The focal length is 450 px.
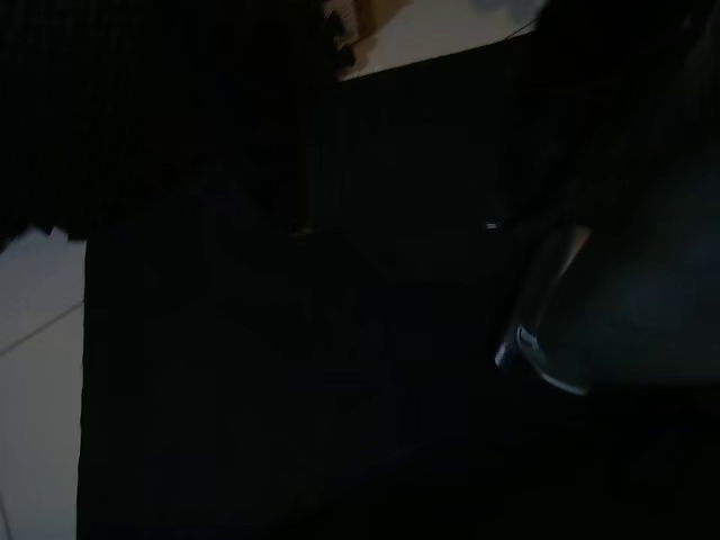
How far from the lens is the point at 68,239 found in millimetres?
693

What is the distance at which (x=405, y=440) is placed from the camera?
1.739 feet

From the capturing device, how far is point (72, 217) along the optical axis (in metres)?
0.681

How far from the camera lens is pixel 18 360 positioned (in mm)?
658

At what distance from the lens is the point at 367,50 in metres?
0.716
